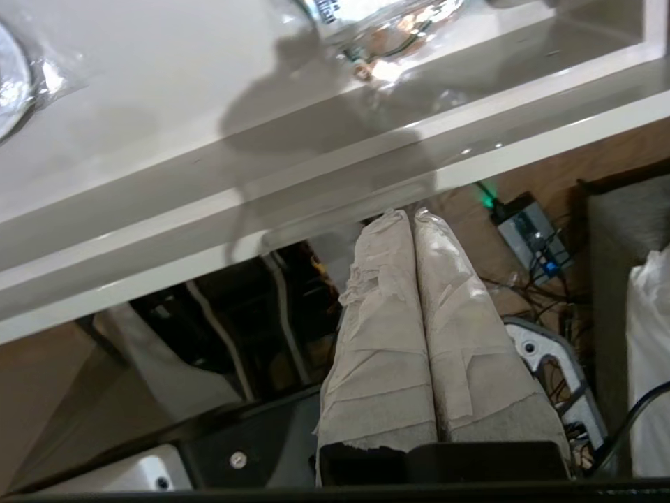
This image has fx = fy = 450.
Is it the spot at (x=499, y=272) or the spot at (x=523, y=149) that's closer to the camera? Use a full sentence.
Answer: Depth-wise, of the spot at (x=499, y=272) and the spot at (x=523, y=149), the nearer is the spot at (x=523, y=149).
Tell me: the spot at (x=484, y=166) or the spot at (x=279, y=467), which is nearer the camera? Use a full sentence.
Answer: Out of the spot at (x=484, y=166) and the spot at (x=279, y=467), closest to the camera is the spot at (x=484, y=166).
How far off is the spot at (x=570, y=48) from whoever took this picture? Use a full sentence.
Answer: The photo places the spot at (x=570, y=48) at a depth of 340 millimetres.
